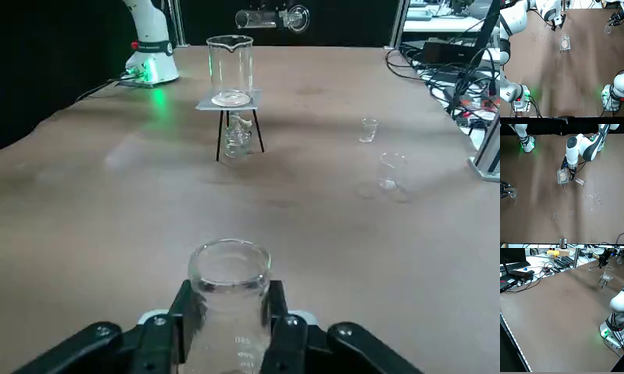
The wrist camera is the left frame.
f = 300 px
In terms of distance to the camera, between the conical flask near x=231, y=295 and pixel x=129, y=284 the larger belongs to pixel x=129, y=284.
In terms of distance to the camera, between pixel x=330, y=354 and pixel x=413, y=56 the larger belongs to pixel x=413, y=56.
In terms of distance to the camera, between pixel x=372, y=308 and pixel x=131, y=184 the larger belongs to pixel x=131, y=184.
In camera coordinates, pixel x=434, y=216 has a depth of 52.5 cm.
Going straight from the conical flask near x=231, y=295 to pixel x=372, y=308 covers 32.3 cm.
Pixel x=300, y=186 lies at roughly 60.5 cm from the camera.
